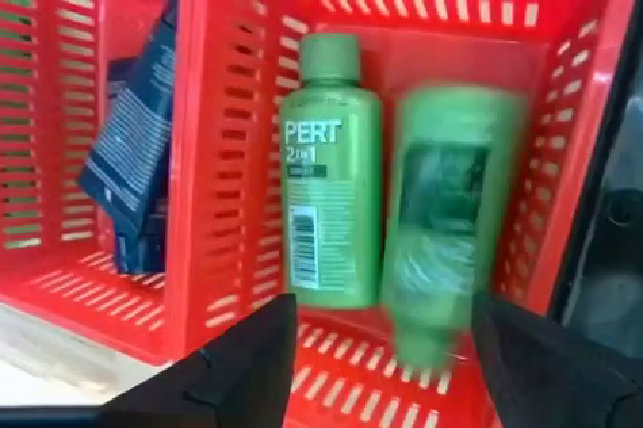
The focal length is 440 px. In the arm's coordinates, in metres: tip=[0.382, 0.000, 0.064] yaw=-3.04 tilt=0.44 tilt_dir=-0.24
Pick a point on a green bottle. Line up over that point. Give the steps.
Green bottle: pixel (435, 218)
Going straight down, the gripper lands at: (434, 275)
Offset right in the image ≈ 0.000 m
Offset up in the image ≈ 0.019 m
Image right, in the arm's axes = (cos(yaw), sin(yaw)) = (cos(-3.04), sin(-3.04)) = (-0.995, -0.101)
Image up, in the arm's axes = (-sin(yaw), cos(yaw)) = (0.101, -0.995)
Move = offset right * image right + offset up * image up = 0.000 * (-0.995, -0.101) + 0.019 * (0.101, -0.995) = (0.002, -0.019) m
New position = tip + move = (0.382, 0.000) + (0.002, -0.019) = (0.384, -0.019) m
Distance to move = sqrt(0.002^2 + (-0.019)^2) = 0.019 m
Lined up before moving (within 0.02 m)? 0.019 < 0.02, so yes
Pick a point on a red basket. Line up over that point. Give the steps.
Red basket: pixel (558, 163)
Going straight down, the gripper lands at: (434, 275)
Offset right in the image ≈ 0.034 m
Offset up in the image ≈ 0.038 m
Image right, in the arm's axes = (cos(yaw), sin(yaw)) = (cos(-3.04), sin(-3.04)) = (-0.995, -0.101)
Image up, in the arm's axes = (-sin(yaw), cos(yaw)) = (0.101, -0.995)
Move = offset right * image right + offset up * image up = 0.034 * (-0.995, -0.101) + 0.038 * (0.101, -0.995) = (-0.030, -0.041) m
New position = tip + move = (0.382, 0.000) + (-0.030, -0.041) = (0.352, -0.041) m
Distance to move = sqrt((-0.030)^2 + (-0.041)^2) = 0.051 m
Lined up before moving (within 0.02 m)? 0.051 >= 0.02, so no
